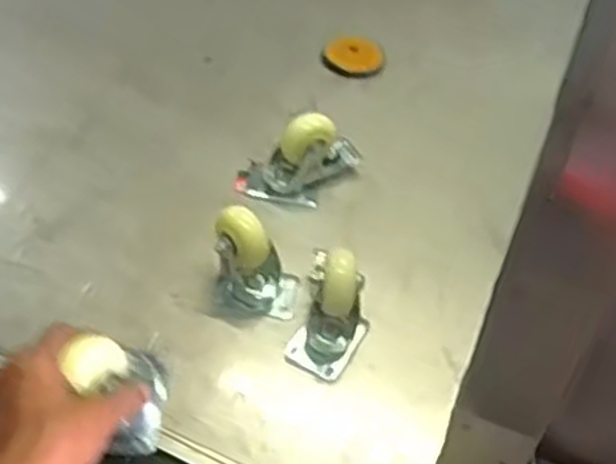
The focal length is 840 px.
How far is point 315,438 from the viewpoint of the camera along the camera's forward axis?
0.834 meters

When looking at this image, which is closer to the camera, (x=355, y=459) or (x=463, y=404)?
(x=463, y=404)

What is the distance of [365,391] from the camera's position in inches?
34.25

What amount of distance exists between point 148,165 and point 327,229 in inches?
9.08

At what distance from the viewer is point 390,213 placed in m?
1.034

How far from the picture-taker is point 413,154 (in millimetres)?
1102

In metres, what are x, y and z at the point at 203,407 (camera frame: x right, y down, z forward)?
(-0.103, 0.173, 0.846)

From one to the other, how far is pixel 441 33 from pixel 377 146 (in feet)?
0.910

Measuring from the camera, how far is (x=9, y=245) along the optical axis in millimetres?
938

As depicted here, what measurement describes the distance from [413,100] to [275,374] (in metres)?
0.479

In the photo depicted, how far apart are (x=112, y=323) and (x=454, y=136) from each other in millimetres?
512

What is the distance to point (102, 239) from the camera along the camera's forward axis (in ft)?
3.058

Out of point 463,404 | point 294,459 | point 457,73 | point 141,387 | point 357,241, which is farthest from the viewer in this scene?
point 457,73

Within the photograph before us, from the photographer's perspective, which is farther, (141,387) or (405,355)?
(405,355)

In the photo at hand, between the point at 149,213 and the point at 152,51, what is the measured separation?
0.304 meters

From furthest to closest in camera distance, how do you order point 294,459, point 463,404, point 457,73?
point 457,73, point 294,459, point 463,404

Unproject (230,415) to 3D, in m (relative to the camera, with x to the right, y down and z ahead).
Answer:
(-0.076, 0.181, 0.844)

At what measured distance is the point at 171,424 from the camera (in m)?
0.832

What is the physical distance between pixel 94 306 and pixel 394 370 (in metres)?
0.323

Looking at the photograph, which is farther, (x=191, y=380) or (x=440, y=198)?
(x=440, y=198)

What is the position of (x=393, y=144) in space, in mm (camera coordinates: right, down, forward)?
(115, -117, 1112)

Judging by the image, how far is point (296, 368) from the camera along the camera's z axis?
0.883 metres

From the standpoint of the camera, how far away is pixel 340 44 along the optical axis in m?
1.220
